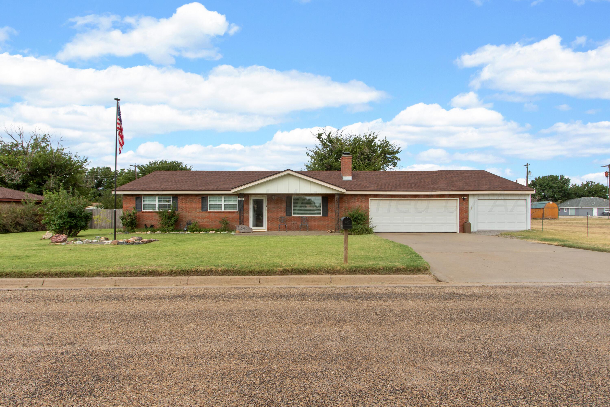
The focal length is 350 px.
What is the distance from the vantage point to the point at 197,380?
3.26 metres

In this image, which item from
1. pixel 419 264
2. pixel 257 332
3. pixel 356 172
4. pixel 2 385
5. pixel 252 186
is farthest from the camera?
pixel 356 172

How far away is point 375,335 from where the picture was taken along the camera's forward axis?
439cm

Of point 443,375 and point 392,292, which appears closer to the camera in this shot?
point 443,375

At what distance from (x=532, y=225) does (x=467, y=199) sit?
13872 mm

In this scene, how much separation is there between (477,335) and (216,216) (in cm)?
1775

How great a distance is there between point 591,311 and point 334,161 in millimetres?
34970

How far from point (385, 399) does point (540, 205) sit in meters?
64.7

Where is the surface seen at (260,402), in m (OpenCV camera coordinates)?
(-0.37, 1.64, 2.90)

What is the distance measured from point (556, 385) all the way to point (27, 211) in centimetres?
2687

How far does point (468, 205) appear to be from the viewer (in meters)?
20.1

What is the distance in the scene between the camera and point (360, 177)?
75.6 ft

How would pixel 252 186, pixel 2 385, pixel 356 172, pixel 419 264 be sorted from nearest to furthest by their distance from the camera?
pixel 2 385, pixel 419 264, pixel 252 186, pixel 356 172

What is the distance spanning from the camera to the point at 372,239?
1505 cm

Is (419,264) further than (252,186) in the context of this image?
No

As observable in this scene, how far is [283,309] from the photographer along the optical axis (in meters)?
5.53

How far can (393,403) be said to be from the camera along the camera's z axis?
2883mm

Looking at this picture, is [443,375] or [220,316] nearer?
[443,375]

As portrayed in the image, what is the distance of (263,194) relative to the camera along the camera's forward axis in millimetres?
20125

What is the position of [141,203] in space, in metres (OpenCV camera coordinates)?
(-9.63, 0.02, 20.66)

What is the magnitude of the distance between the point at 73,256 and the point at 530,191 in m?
21.6

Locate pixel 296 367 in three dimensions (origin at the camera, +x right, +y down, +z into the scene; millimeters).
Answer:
(-86, 1638, 3504)

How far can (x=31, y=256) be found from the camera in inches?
386
